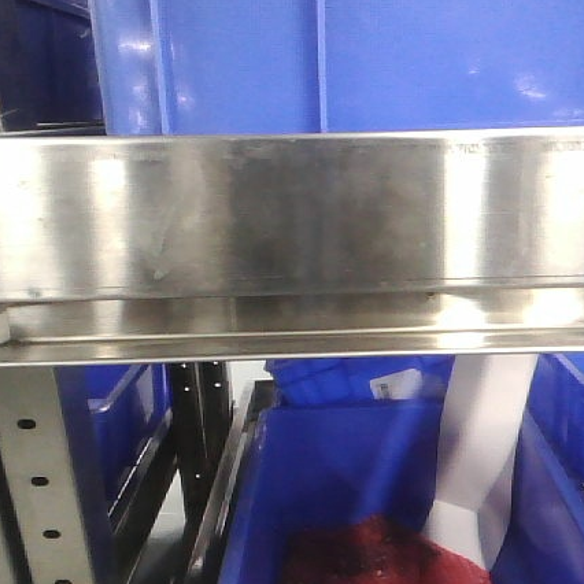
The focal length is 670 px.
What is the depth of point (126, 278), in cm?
29.3
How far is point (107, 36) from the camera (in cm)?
28.3
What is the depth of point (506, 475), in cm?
86.7
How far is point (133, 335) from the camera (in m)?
0.330
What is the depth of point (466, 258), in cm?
29.5
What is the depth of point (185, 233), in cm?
28.7
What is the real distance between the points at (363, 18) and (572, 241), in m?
0.131
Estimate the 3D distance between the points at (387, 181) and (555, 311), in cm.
11.4
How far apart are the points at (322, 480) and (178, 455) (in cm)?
44.7
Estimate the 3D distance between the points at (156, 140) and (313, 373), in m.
0.691
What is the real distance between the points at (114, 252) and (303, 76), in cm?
11.1
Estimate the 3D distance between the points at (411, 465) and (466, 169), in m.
0.696
